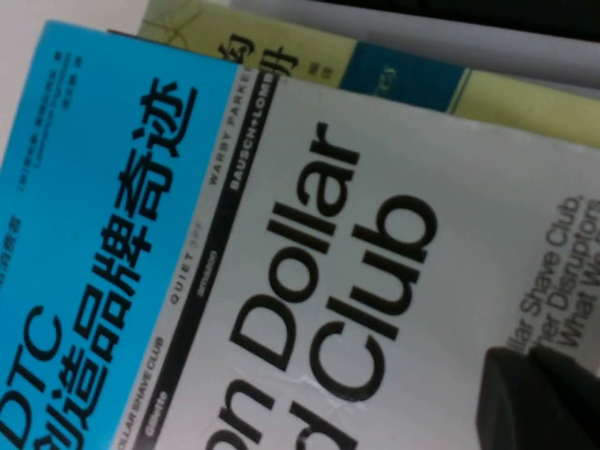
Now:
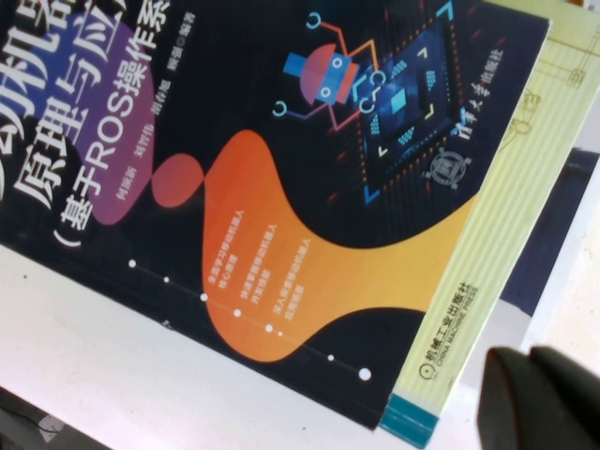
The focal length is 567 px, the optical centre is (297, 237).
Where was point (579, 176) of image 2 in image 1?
out of view
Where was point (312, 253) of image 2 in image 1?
out of view
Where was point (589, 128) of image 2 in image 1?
out of view
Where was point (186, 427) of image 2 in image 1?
out of view
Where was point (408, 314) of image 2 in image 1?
out of view
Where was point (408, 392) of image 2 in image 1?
out of view
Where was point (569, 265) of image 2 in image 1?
out of view
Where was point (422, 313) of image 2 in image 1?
out of view
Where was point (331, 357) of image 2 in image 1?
out of view
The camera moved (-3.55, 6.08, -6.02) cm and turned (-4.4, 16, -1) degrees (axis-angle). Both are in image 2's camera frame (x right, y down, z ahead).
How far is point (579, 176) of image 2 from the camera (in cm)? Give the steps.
In image 1: out of view, so can't triangulate
Estimated depth ~ 27.7 cm
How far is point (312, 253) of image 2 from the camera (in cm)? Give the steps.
In image 1: out of view, so can't triangulate
Estimated depth ~ 23.6 cm
